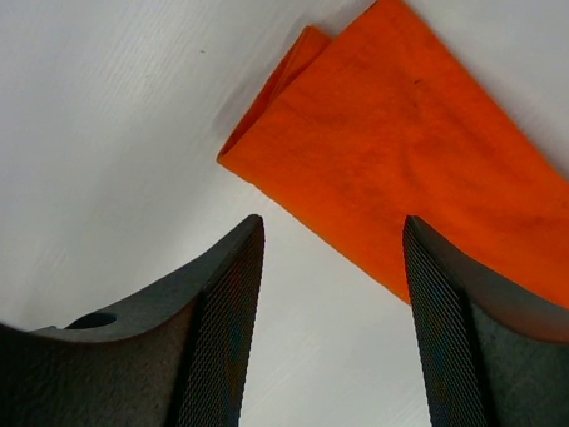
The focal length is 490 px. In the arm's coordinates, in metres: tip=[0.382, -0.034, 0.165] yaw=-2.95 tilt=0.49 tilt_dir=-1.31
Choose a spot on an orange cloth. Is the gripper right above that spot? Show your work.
Orange cloth: pixel (369, 132)
Spot straight below the gripper: (343, 103)
Error right in the image ≈ 0.015 m
Error up in the image ≈ -0.017 m
Image right, in the arm's axes = (cos(yaw), sin(yaw)) = (cos(-2.95), sin(-2.95)) = (-0.982, -0.190)
Image up, in the arm's axes = (-sin(yaw), cos(yaw)) = (0.190, -0.982)
Move = error right × image right + error up × image up = 0.015 × (-0.982, -0.190) + (-0.017) × (0.190, -0.982) = (-0.018, 0.014) m
New position = tip + move = (0.382, -0.034) + (-0.018, 0.014) = (0.364, -0.020) m
Distance to move = √((-0.018)² + 0.014²) = 0.023 m
Lined up (within 0.02 m)? 0.023 ≥ 0.02, so no
